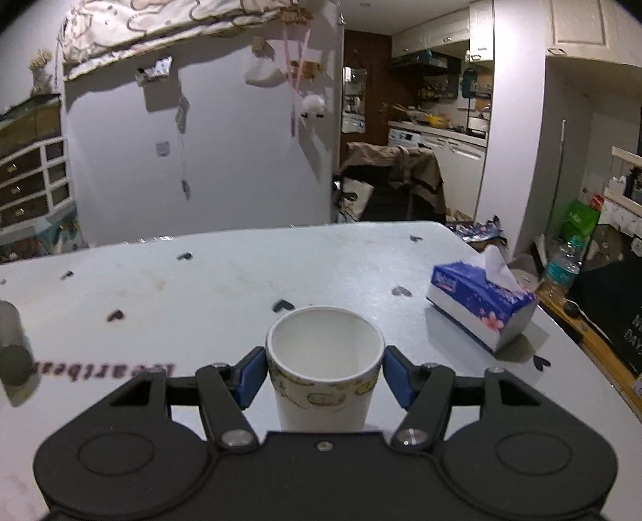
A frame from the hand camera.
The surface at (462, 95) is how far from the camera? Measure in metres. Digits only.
2.222
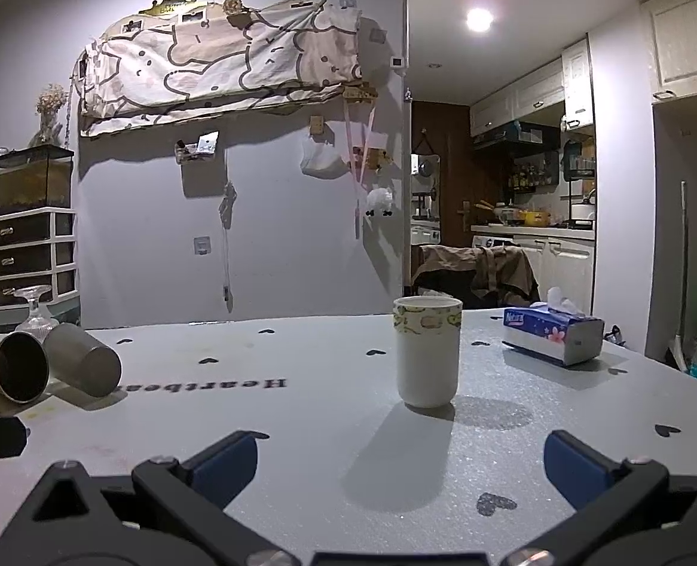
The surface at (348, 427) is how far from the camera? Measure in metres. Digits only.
0.385
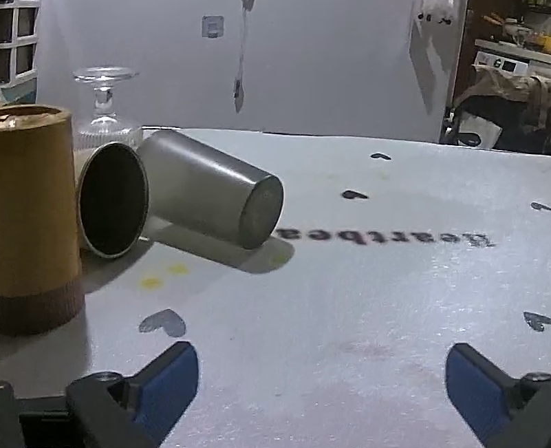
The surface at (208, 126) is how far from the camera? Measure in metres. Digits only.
1.354
